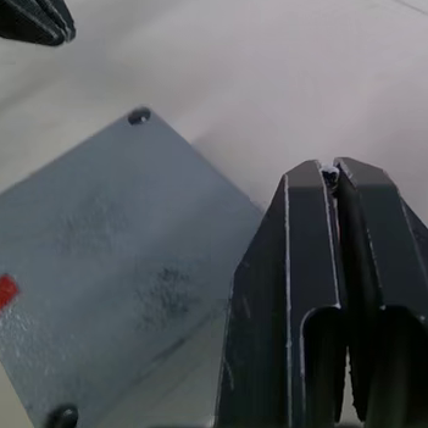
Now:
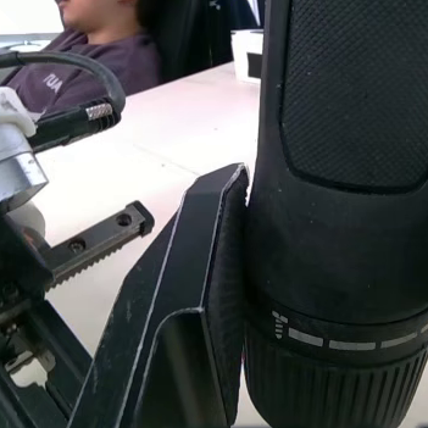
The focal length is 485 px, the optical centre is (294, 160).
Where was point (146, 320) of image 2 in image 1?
on the gripper
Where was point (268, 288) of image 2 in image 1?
moved
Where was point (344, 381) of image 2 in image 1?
moved
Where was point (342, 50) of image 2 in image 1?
moved
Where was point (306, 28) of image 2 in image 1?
moved
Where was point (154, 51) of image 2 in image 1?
out of view
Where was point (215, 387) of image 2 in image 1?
on the gripper
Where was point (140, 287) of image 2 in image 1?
on the gripper
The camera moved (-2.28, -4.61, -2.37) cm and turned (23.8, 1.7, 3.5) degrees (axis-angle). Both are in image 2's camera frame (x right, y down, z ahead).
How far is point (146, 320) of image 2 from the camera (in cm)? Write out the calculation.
Same point in image 1: it moves with the camera, so can't triangulate
Estimated depth ≈ 5.9 cm
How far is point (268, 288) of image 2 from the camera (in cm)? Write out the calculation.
Same point in image 1: it moved, so can't triangulate
Estimated depth ≈ 8.2 cm
